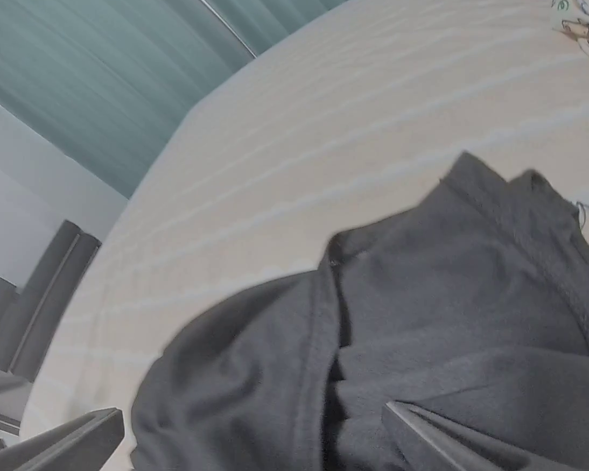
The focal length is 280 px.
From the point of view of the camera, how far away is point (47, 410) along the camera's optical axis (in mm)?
325

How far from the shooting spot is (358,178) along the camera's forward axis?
0.244m

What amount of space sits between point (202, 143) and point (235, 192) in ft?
1.218

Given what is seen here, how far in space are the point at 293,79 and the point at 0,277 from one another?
7.290 feet

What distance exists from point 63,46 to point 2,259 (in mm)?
1504

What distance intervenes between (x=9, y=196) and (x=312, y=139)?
237.4 cm

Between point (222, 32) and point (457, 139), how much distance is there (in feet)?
4.831

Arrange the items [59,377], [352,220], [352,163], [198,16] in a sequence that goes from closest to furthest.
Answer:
[352,220]
[352,163]
[59,377]
[198,16]

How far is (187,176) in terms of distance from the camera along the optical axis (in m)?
0.555

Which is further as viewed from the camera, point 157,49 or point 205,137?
point 157,49

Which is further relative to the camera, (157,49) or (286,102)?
(157,49)

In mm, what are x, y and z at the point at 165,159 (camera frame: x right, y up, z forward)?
(-425, 266, 870)

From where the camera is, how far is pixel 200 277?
11.40 inches

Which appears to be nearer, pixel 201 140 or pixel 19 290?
pixel 201 140

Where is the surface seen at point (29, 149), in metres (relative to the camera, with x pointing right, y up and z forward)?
(-1.950, 0.741, 1.512)

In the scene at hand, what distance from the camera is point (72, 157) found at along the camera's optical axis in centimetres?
180.8

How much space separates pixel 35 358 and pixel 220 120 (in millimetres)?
1895

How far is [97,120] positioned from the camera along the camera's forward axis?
158.6 cm

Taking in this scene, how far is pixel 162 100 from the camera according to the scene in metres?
1.522

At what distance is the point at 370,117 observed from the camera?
0.963ft

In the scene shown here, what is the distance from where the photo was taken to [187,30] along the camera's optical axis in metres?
1.209

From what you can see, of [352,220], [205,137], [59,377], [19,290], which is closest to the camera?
[352,220]

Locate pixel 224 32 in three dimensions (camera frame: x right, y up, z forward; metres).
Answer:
(-0.310, 1.034, 1.230)
